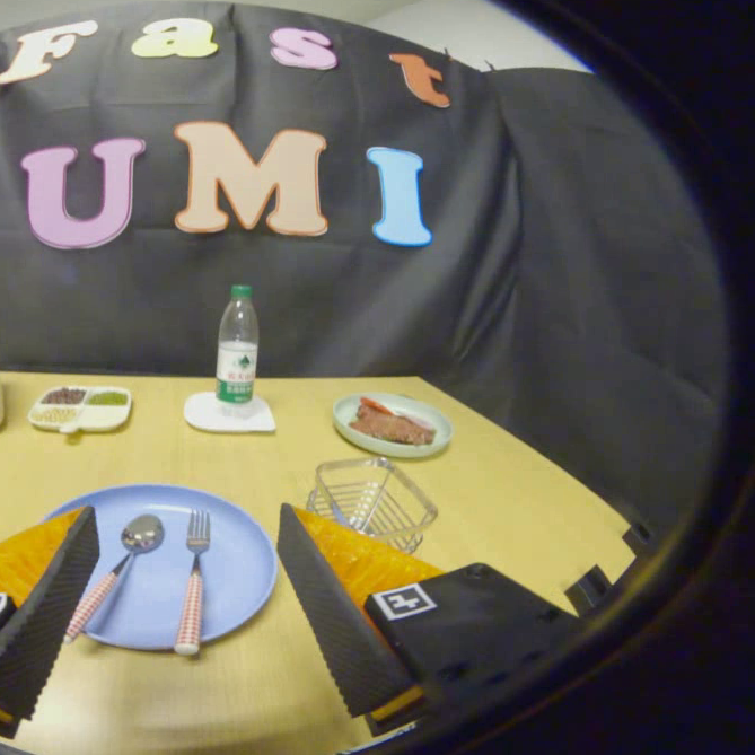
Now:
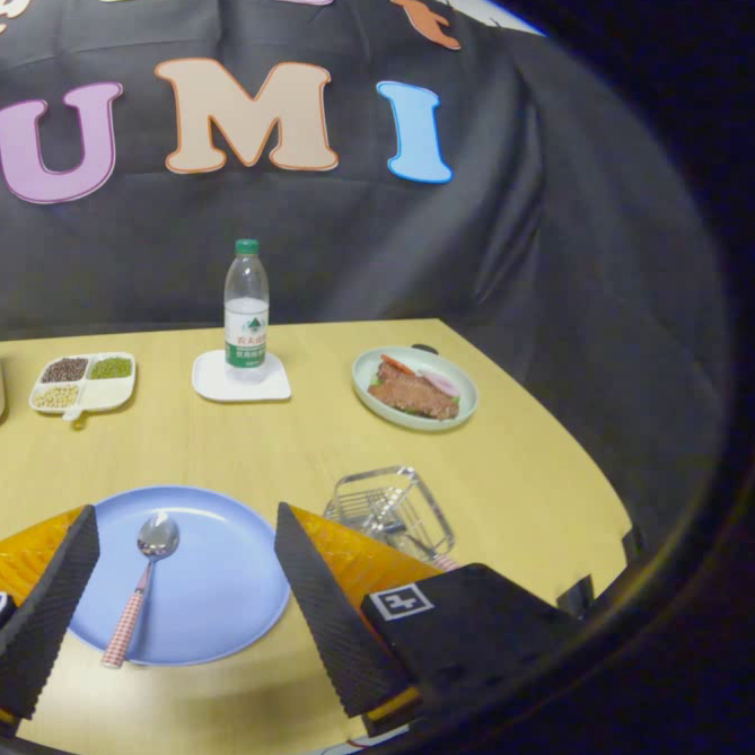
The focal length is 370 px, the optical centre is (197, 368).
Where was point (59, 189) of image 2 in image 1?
[77, 235]
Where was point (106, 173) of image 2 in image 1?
[121, 225]
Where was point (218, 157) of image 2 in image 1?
[221, 218]
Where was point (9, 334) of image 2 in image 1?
[11, 367]
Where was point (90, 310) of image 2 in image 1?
[91, 353]
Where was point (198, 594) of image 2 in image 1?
[181, 585]
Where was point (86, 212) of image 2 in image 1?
[98, 261]
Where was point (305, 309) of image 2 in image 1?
[291, 366]
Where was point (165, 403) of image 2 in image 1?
[157, 430]
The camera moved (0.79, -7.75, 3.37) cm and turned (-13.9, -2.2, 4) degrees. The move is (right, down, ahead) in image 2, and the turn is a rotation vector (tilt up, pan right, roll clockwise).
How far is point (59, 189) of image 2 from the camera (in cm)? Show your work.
Same point in image 1: (77, 235)
Lens distortion: too large to triangulate
Depth ≈ 58.8 cm
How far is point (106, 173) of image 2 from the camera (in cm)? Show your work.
Same point in image 1: (121, 225)
Lens distortion: too large to triangulate
Depth ≈ 57.9 cm
